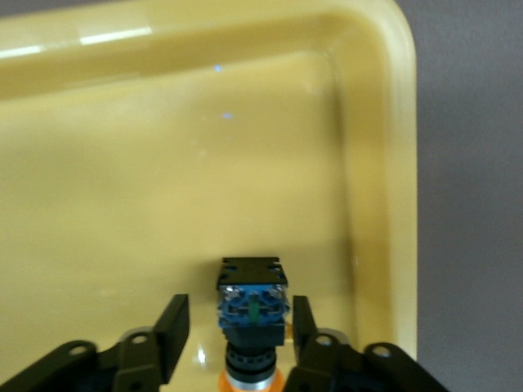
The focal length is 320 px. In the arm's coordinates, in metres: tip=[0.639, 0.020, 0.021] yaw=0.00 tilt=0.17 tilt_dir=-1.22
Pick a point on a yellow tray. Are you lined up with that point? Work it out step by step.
Yellow tray: pixel (178, 135)
Spot straight below the gripper: (242, 312)
Offset right in the picture ≈ -0.029 m
Offset up in the picture ≈ 0.089 m
Picture right, in the arm's axes = (cos(yaw), sin(yaw)) = (cos(0.00), sin(0.00)) = (1.000, 0.000)
Picture up, in the arm's axes = (-sin(yaw), cos(yaw)) = (0.000, 1.000)
Move = offset right × picture right + offset up × picture up = -0.029 × (1.000, 0.000) + 0.089 × (0.000, 1.000) = (-0.029, 0.089) m
Goal = tip + move = (0.639, 0.020) + (-0.029, 0.089) = (0.610, 0.109) m
Length of the move = √((-0.029)² + 0.089²) = 0.094 m
Lined up (within 0.02 m)? 0.094 ≥ 0.02, so no
